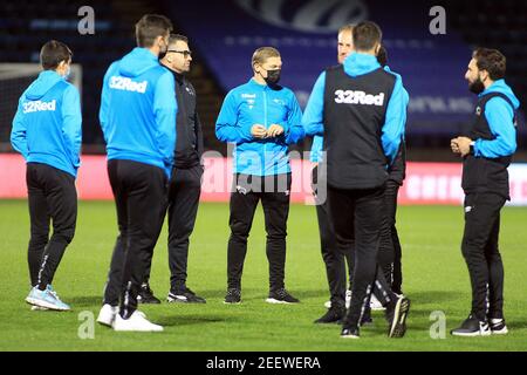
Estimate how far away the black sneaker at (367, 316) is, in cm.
1625.0
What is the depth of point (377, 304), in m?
18.516
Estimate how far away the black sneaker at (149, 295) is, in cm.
1857.8
